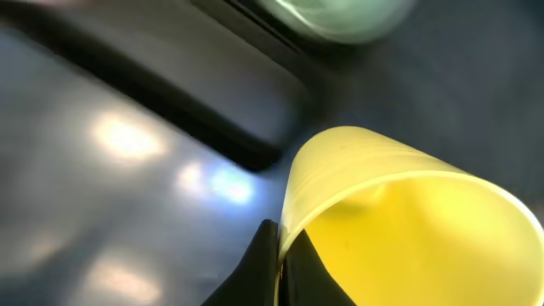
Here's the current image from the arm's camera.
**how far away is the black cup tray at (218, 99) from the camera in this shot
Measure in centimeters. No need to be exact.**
22 cm

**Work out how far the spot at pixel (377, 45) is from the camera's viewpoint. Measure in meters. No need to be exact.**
0.23 m

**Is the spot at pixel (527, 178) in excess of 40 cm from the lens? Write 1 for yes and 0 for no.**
0

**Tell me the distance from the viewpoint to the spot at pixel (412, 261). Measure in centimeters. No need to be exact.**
13 cm

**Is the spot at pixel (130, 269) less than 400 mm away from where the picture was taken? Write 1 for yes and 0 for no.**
1

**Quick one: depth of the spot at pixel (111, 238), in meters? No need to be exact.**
0.24 m

